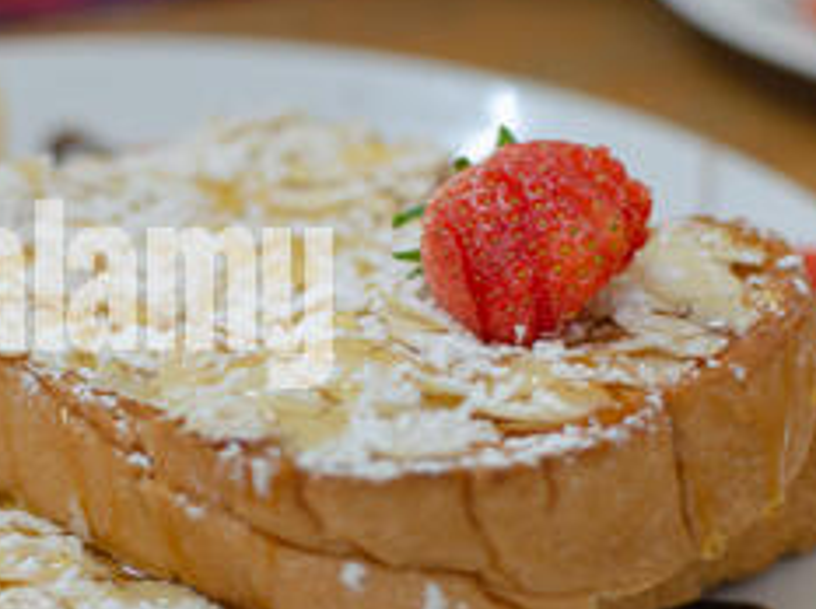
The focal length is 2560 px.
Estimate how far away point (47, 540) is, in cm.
29.2
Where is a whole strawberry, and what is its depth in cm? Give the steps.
Location: (530, 236)
Opposite edges: (432, 292), (635, 180)
Apparent size = √((635 − 432)² + (292 − 180)²) = 232 px
True size ≈ 2.6 cm
Depth = focal length × true size ÷ apparent size = 2560 × 2.6 ÷ 232 = 28.7 cm
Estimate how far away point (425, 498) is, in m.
0.265
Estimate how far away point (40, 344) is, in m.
0.300
